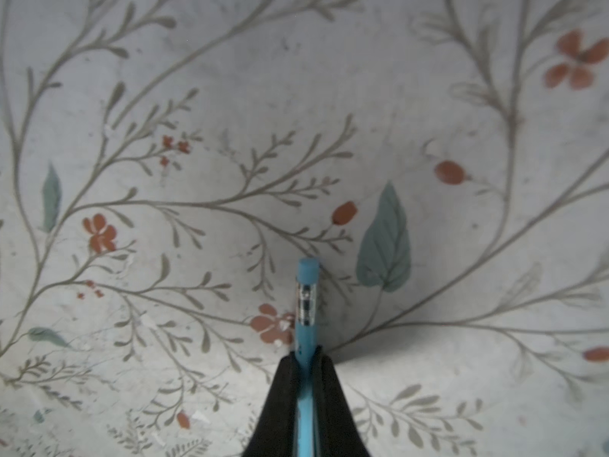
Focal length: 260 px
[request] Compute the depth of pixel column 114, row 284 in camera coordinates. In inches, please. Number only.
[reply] 4.3
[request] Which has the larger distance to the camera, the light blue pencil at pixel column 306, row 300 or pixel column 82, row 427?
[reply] pixel column 82, row 427
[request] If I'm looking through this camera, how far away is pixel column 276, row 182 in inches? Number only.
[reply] 3.2
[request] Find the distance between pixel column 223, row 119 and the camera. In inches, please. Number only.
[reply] 3.1
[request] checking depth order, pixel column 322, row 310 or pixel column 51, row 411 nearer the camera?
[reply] pixel column 322, row 310
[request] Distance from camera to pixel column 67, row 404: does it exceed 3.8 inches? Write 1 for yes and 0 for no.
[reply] 1
